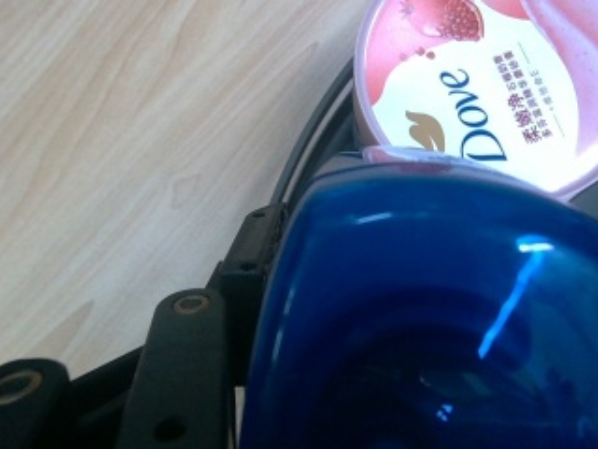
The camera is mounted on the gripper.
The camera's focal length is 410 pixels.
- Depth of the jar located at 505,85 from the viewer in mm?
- approx. 128mm
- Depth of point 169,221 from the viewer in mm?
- approx. 212mm
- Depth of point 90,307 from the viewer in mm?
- approx. 211mm
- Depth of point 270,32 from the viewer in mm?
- approx. 217mm
